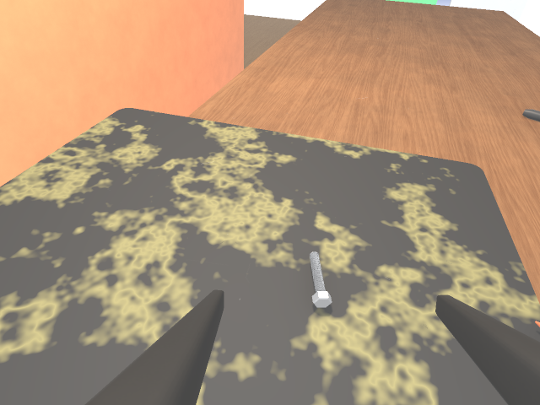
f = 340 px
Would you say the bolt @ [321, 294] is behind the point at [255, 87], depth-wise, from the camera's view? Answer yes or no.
no
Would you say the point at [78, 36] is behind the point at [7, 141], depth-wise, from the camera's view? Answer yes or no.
yes
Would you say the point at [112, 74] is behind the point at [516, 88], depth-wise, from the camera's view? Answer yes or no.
yes
